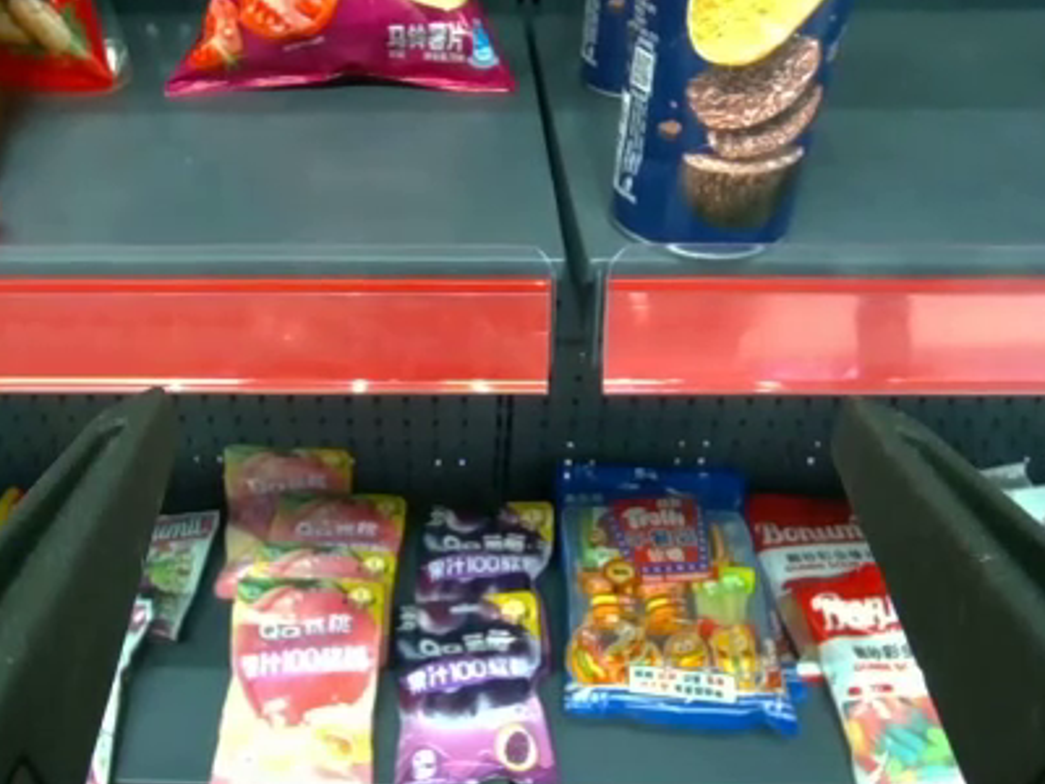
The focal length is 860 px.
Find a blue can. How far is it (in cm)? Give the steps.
Pixel: (735, 37)
Endpoints: (625, 100), (809, 120)
Size in pixels = √((809 - 625)² + (120 - 100)²) = 185 px
Real size ≈ 5.9 cm
Distance from the camera = focal length · real size / size in pixels = 860 · 5.9 / 185 = 27.4 cm
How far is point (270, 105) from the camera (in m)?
0.41
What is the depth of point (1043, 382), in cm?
30.5
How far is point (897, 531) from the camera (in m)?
0.11
